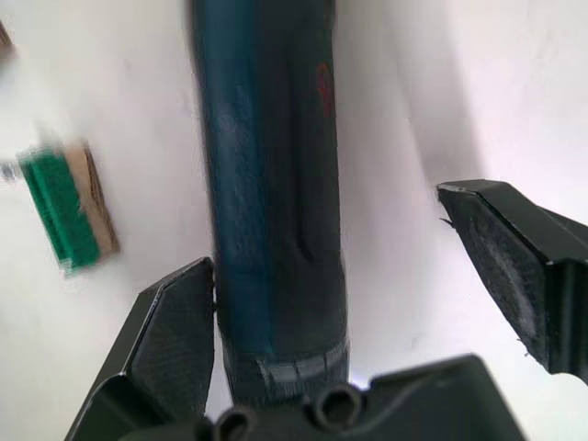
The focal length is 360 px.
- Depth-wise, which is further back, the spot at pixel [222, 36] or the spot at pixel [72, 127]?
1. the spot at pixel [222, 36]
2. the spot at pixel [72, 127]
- 2.
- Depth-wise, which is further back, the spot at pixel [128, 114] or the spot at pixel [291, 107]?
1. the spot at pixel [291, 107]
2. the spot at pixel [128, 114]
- 2.
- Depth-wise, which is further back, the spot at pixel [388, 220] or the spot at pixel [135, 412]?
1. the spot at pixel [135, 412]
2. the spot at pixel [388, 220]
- 2.
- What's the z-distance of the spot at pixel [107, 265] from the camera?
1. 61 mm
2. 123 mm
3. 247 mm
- 2.
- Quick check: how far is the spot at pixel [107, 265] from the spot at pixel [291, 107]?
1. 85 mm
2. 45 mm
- 1.
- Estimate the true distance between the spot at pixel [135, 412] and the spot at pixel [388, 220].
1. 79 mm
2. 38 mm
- 1.
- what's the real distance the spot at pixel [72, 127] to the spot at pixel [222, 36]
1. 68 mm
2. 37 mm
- 1.
